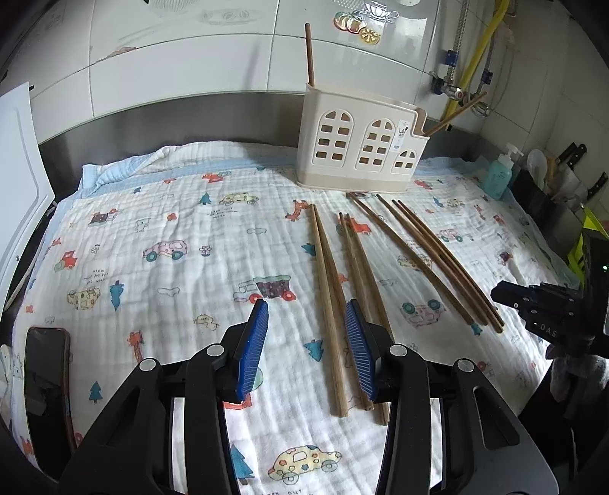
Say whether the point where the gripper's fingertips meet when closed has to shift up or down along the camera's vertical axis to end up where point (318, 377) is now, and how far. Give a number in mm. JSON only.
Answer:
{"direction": "down", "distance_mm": 63}

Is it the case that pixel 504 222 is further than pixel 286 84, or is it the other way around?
pixel 504 222

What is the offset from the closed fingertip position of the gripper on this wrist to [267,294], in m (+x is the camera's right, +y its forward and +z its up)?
(-0.035, 0.069, -0.007)

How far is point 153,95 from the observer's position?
26.7cm

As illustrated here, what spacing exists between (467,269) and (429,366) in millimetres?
256

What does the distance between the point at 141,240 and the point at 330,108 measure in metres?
0.27

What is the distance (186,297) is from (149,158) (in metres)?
0.27

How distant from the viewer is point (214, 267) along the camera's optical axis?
0.686 ft

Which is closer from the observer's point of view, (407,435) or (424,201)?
(407,435)

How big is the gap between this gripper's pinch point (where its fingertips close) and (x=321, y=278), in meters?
0.09

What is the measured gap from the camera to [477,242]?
30.7cm

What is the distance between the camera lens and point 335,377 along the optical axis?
155 millimetres

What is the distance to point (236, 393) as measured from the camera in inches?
2.41

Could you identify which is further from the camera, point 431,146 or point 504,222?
point 431,146

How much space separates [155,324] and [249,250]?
11.7cm

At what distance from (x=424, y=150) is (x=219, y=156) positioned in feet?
1.56

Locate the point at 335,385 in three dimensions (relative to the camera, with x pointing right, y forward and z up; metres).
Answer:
(0.021, 0.151, -0.103)

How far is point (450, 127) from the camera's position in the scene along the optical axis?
469mm

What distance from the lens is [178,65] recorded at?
24.8 centimetres

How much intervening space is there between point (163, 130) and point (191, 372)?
15.32 inches

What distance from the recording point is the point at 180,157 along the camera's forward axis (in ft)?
1.03

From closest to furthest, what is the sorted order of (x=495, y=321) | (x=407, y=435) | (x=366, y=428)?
(x=407, y=435) < (x=366, y=428) < (x=495, y=321)

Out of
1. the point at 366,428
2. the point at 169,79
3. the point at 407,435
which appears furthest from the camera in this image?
the point at 169,79

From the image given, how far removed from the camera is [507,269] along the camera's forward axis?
27.3cm

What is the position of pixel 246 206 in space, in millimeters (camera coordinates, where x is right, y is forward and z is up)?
(-74, 278, 48)

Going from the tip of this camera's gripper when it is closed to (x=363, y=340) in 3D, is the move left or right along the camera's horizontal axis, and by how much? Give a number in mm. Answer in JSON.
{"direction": "right", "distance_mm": 23}

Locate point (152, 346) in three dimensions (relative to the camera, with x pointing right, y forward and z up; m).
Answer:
(-0.123, 0.144, -0.080)
